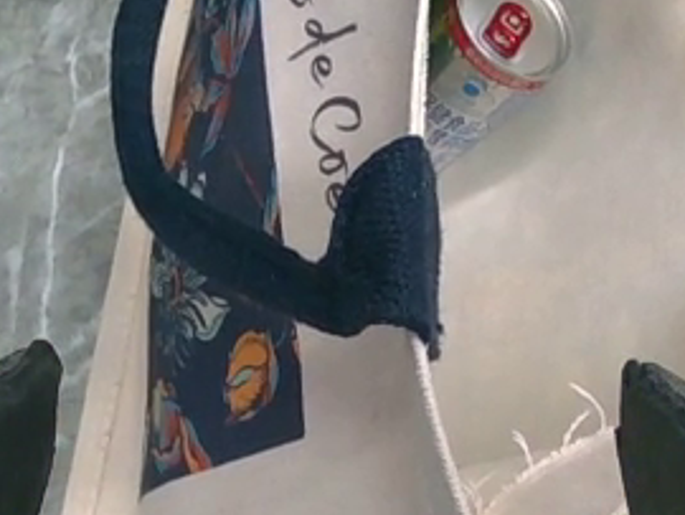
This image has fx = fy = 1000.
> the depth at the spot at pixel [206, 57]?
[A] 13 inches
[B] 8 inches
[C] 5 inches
[A] 13 inches
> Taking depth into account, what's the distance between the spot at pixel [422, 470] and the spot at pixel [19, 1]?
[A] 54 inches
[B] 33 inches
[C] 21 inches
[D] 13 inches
[D] 13 inches
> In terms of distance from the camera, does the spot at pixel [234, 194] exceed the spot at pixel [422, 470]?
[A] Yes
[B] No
[A] Yes
